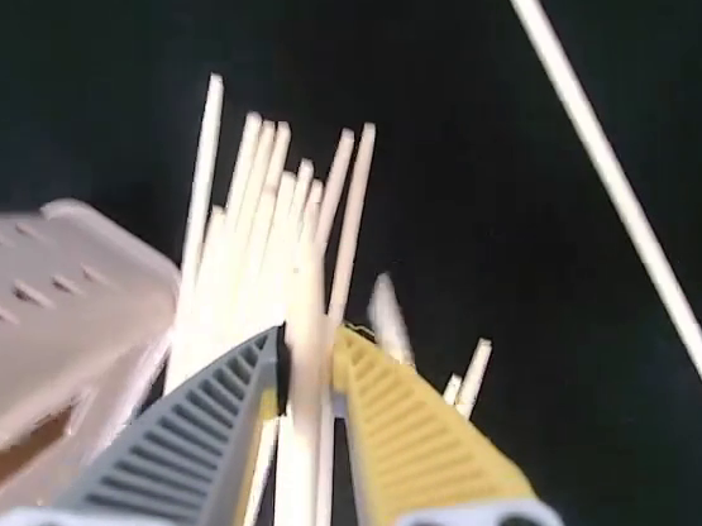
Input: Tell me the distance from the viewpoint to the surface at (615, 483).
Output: ~22.3 cm
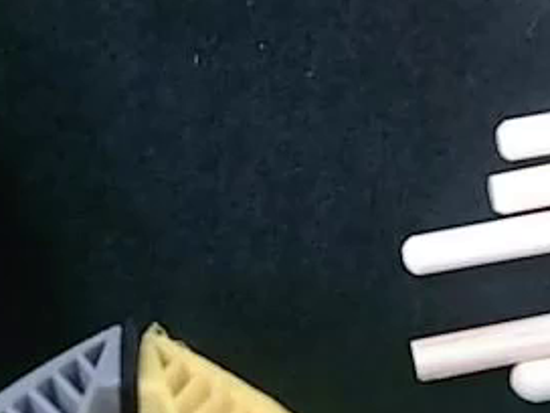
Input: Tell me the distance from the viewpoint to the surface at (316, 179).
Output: ~13.6 cm
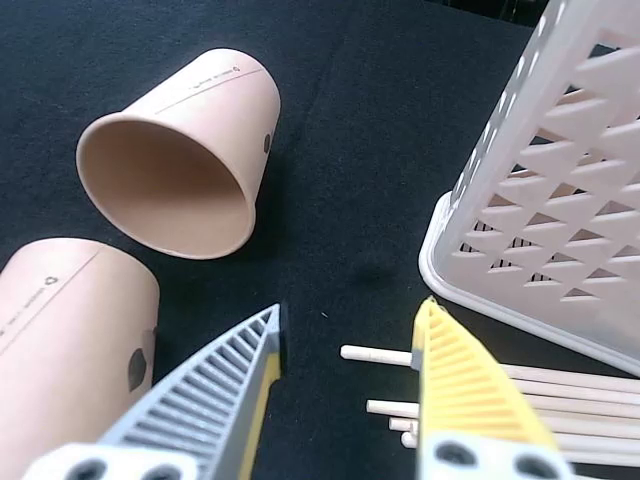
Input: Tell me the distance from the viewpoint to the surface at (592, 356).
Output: ~20.4 cm
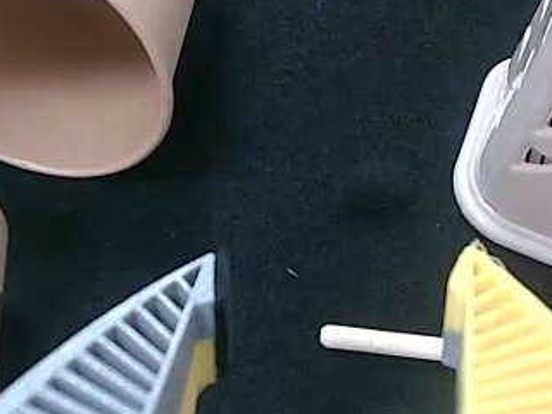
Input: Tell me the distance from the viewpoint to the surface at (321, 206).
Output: ~21.4 cm
